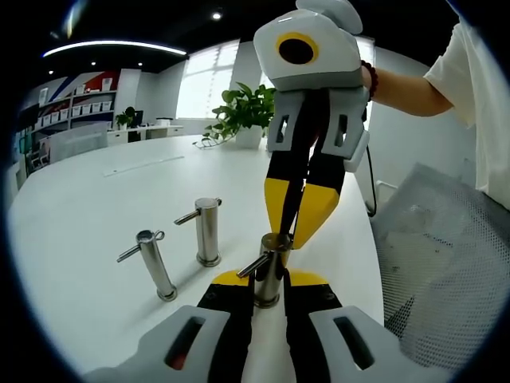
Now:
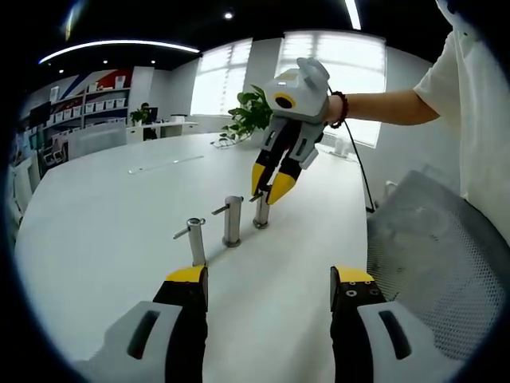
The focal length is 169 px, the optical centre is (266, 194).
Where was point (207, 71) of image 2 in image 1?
[193, 73]
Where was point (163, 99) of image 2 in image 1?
[149, 102]
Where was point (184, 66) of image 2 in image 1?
[171, 69]
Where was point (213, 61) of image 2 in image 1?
[200, 63]
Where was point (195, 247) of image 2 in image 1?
[155, 270]
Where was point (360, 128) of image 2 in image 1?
hidden
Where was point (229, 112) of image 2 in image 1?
[213, 111]
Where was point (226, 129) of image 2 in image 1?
[210, 129]
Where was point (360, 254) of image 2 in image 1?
[370, 263]
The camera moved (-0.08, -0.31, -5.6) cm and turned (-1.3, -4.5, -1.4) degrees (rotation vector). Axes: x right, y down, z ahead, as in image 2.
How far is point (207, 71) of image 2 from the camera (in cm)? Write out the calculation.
Match in image 1: (193, 73)
Lens distortion: too large to triangulate
Depth by eye ≈ 303.4 cm
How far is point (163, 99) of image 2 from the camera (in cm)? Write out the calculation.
Match in image 1: (149, 102)
Lens distortion: too large to triangulate
Depth by eye ≈ 397.5 cm
